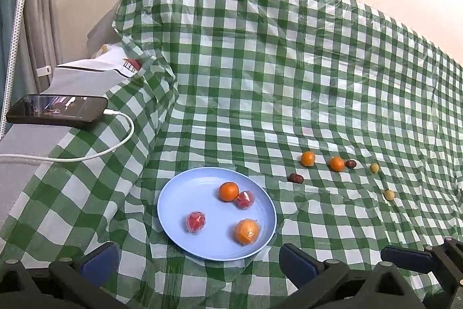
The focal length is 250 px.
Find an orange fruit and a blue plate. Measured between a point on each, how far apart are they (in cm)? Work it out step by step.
Orange fruit: at (229, 190), depth ≈ 43.3 cm
Blue plate: at (192, 190), depth ≈ 44.7 cm
Difference in the image plane ≈ 6.5 cm
Depth difference = 44.7 - 43.3 = 1.4 cm
Straight-line distance = sqrt(difference in the image plane^2 + depth difference^2) = sqrt(6.5^2 + 1.4^2) = 6.6 cm
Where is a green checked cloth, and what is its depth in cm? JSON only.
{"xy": [260, 70], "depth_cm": 62.5}
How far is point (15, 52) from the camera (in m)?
0.461
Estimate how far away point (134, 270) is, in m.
0.275
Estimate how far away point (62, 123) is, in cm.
30.1
